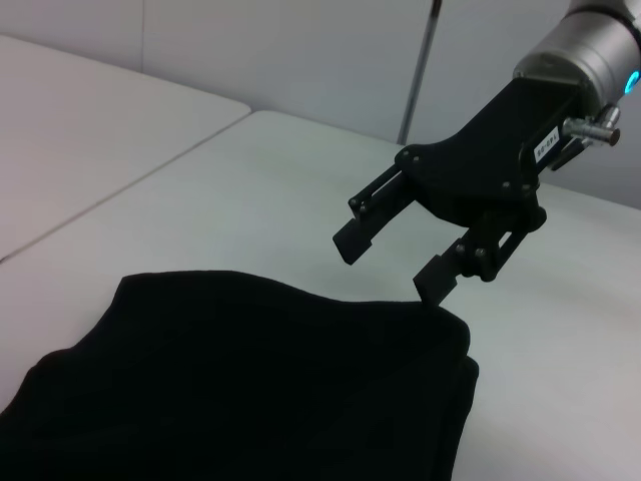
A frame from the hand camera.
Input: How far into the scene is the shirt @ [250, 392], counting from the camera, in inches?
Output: 13.9 in
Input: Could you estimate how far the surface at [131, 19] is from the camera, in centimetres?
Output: 85.1 cm
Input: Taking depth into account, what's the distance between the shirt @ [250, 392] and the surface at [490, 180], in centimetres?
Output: 17.7 cm
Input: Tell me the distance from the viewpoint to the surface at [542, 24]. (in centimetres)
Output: 70.4 cm
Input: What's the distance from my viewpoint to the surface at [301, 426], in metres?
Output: 0.337 m
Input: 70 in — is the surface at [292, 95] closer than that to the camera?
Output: Yes
